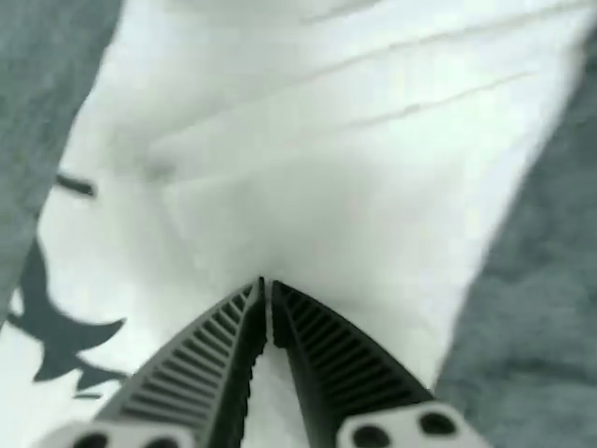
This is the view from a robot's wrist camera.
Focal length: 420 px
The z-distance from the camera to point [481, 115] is 5in.
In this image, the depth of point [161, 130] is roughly 5in.
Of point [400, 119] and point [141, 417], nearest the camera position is point [141, 417].
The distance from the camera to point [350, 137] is 5in.
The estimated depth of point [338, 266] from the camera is 5in.
